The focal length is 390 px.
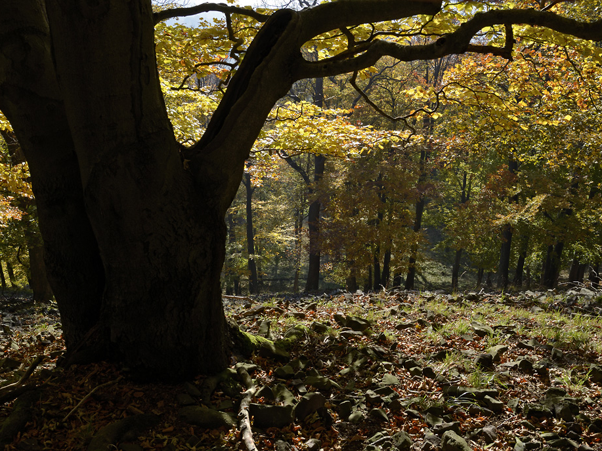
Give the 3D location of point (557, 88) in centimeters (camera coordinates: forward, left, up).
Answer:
(724, -469, 252)

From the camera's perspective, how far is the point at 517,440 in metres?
2.74

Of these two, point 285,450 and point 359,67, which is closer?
point 285,450

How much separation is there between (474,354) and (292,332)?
189 cm

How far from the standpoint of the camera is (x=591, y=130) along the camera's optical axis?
871cm

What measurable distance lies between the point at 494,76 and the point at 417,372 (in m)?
5.44

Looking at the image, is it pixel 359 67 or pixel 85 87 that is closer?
pixel 85 87

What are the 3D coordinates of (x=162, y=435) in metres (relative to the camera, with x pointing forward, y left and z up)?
(2.59, 0.92, -1.40)

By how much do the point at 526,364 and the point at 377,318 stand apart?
185 cm

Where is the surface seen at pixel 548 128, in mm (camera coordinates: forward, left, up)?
(9498, -5944, 2344)

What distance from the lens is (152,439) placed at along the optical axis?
2.55 metres

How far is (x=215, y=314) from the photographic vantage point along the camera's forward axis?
320cm

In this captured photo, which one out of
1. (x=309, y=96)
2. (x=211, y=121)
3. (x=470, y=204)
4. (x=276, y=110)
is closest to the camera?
(x=211, y=121)

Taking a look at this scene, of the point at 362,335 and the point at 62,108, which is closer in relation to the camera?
the point at 62,108

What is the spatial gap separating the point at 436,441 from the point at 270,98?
2.80 m

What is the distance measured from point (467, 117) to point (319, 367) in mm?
7012

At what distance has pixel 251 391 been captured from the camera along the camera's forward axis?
309cm

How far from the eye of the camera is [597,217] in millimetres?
15514

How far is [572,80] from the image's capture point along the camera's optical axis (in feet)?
25.7

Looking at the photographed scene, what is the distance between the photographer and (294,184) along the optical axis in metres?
25.4

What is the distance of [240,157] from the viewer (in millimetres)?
3099

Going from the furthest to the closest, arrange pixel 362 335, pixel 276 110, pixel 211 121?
pixel 276 110, pixel 362 335, pixel 211 121

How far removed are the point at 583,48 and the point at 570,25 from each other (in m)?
1.67
